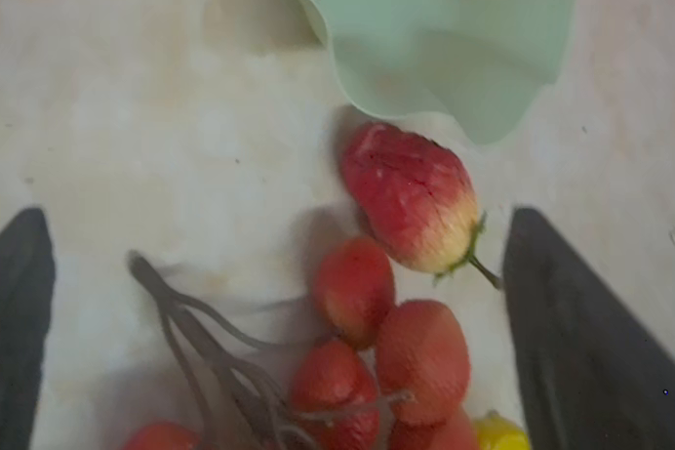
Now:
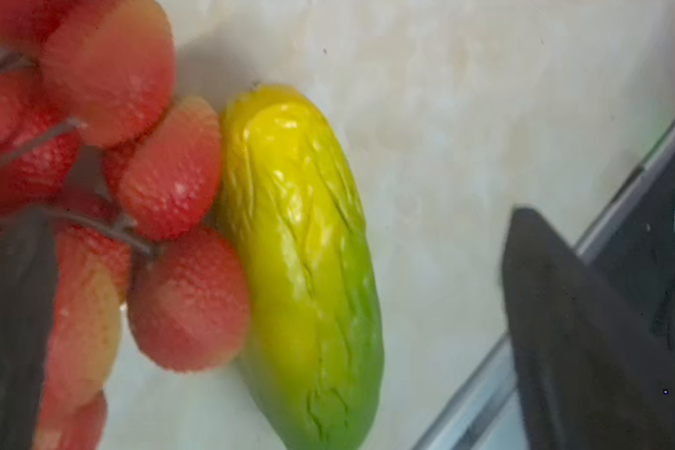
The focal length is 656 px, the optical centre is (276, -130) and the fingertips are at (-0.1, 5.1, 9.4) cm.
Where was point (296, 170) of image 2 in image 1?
out of view
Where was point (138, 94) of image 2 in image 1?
[452, 388]
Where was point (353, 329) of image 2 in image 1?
out of view
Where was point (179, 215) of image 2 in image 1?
out of view
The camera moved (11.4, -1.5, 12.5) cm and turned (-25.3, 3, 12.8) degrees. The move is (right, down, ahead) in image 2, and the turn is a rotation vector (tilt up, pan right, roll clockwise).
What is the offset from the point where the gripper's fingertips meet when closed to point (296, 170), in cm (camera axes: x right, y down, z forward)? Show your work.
Same point in image 1: out of view, so can't triangulate
Depth: about 21.0 cm
Right of the camera: about 0.6 cm
Down from the camera: about 9.0 cm
From the fingertips = (right, down, depth) - fingertips = (0.6, 9.0, 21.0) - (-0.1, 5.1, 9.4) = (0.7, 3.9, 11.6) cm
Between the fingers? no
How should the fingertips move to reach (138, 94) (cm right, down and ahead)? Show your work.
Same point in image 1: (452, 388)
Lens distortion: small
Corrected for the turn = (452, 388) rotated by (25.3, -3, -12.8) degrees = (447, -16)
Shift in x = 447 - 138 = 309 px
Pixels from centre = 447 - 276 = 171 px
Depth = (focal length * move right - pixels from centre * move ahead) / shift = (656 * 11.4 - 171 * 12.5) / 309 = (7478.4 - 2137.5) / 309 = 5340.9 / 309 = 17.3 cm
Right of the camera: about -3.6 cm
Down from the camera: about 5.5 cm
From the fingertips = (right, down, depth) - fingertips = (-3.6, 5.5, 17.3) - (-0.1, 5.1, 9.4) = (-3.5, 0.4, 7.9) cm
Between the fingers? no
